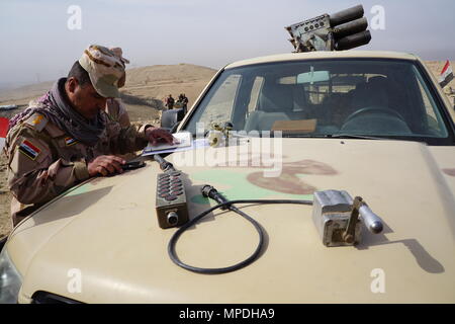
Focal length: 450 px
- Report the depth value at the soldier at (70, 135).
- 220.2 centimeters
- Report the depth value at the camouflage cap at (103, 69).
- 211.2 centimeters
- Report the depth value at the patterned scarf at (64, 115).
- 219.6 centimeters
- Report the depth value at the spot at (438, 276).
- 120.9 centimeters
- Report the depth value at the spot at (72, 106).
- 224.2 centimeters
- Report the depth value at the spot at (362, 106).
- 212.7 centimeters
